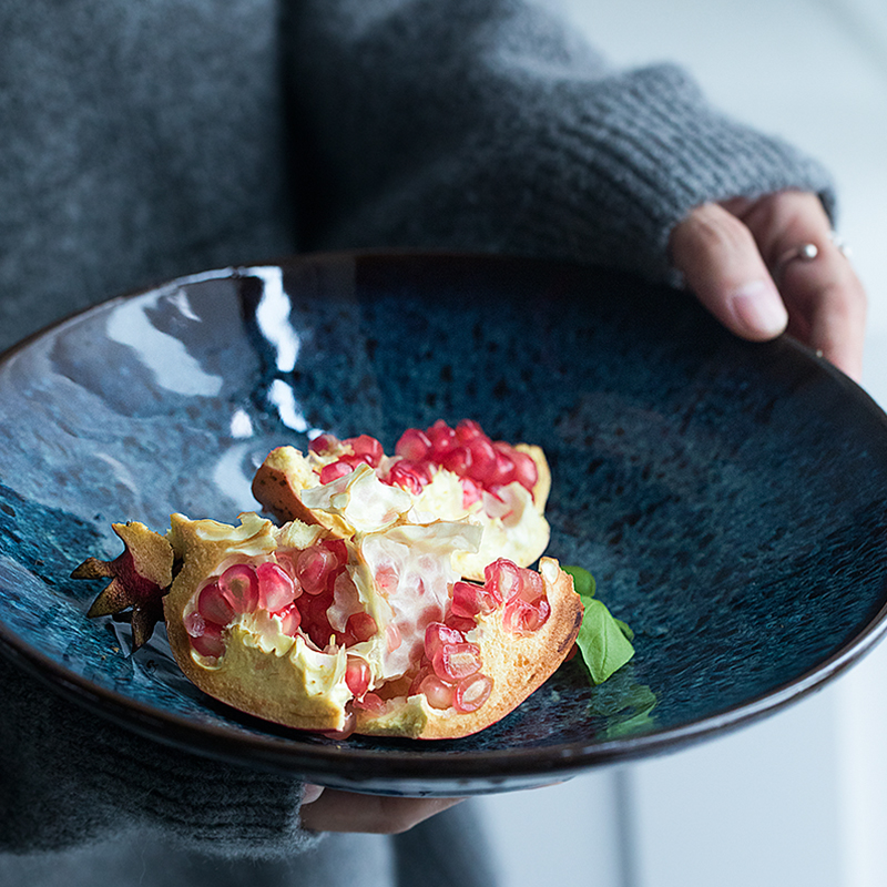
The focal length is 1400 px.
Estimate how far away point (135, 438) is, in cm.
34.2
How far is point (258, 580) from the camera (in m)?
0.278
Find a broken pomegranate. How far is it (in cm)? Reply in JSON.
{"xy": [364, 585], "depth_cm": 27.9}
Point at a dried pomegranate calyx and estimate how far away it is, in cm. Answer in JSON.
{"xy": [133, 580], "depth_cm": 29.2}
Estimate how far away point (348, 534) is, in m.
0.287
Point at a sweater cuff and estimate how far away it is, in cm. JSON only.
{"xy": [653, 169], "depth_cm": 39.2}
